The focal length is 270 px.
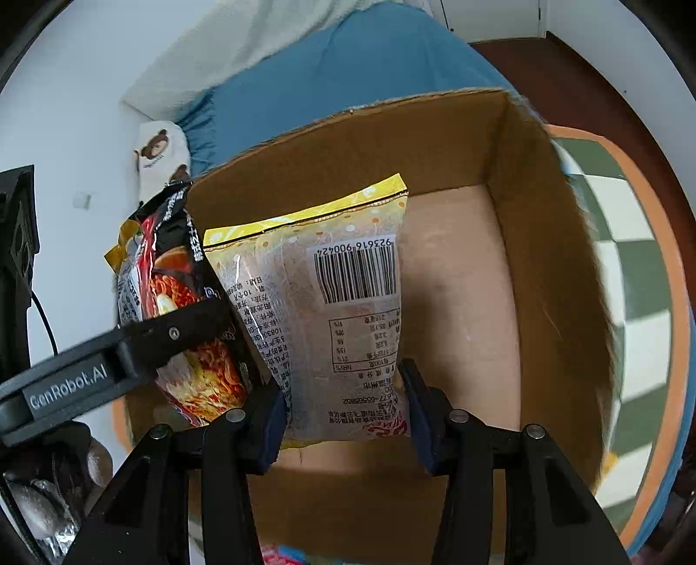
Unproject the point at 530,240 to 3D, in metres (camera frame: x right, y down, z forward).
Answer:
(0.120, -0.035, 0.140)

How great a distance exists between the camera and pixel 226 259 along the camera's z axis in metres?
0.080

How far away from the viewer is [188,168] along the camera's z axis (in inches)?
36.93

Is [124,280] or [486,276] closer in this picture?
[124,280]

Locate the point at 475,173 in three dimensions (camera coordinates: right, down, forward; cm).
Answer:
(10.5, -9.8, 18.1)

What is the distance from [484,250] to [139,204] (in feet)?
4.490

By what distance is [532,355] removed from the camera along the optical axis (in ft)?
0.506

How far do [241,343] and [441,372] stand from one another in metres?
0.148

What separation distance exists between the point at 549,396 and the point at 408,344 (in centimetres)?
11.6

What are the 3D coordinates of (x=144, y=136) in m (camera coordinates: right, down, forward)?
(-1.025, -0.811, 0.892)

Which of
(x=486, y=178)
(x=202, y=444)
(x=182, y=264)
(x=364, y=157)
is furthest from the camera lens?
(x=486, y=178)

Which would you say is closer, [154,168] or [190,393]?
[190,393]

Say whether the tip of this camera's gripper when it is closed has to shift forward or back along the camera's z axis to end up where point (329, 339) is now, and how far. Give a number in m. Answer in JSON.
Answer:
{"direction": "back", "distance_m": 0.043}

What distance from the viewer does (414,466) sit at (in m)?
0.189

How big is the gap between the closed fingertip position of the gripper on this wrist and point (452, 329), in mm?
105

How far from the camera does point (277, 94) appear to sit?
822 mm

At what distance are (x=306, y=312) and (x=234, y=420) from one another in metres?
0.042

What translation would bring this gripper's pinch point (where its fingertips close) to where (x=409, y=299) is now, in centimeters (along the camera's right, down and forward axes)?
(5.0, -3.3, 7.8)

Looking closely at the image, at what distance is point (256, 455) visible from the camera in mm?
63

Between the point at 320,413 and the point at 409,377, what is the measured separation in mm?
38

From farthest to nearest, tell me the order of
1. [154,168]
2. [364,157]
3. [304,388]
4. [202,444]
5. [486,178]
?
[154,168] → [486,178] → [364,157] → [304,388] → [202,444]

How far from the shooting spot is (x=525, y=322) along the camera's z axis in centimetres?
16.3

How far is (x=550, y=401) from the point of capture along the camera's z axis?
12.7 centimetres

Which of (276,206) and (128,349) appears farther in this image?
(276,206)

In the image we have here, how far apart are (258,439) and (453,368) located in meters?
0.165

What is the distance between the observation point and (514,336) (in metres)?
0.177

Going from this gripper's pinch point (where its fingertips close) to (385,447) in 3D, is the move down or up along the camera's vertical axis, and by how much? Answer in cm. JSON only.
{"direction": "down", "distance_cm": 9.3}
